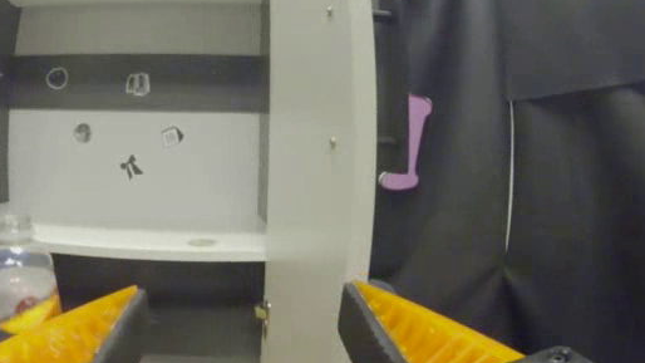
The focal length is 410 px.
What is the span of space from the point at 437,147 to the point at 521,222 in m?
0.363

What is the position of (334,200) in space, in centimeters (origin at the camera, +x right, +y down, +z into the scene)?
(0.8, 1.4, 26.8)

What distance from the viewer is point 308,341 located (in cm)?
32.3

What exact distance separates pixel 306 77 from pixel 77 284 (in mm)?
719

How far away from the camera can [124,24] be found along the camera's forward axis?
0.635 metres

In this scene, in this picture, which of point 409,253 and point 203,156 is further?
point 409,253

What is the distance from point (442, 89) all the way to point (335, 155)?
907 millimetres

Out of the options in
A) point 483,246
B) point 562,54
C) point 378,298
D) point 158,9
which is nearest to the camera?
point 378,298

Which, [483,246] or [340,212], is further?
[483,246]

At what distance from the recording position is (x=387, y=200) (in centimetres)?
111.0

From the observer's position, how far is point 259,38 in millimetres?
714

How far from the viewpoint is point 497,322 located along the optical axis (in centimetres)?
116.4

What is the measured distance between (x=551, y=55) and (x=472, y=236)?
607mm

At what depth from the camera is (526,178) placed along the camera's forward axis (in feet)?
3.435

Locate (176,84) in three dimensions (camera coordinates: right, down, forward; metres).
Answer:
(-0.270, -0.204, 0.693)

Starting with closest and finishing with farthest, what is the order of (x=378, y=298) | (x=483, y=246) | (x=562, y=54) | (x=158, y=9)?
(x=378, y=298) → (x=158, y=9) → (x=562, y=54) → (x=483, y=246)

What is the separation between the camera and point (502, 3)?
98.2cm

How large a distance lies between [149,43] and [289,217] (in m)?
0.511

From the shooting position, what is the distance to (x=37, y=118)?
24.45 inches

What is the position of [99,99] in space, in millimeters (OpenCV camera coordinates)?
(-415, -169, 656)

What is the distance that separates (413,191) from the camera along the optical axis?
3.645 ft

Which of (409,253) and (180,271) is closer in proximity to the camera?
(180,271)

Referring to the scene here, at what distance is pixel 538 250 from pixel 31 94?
51.71 inches
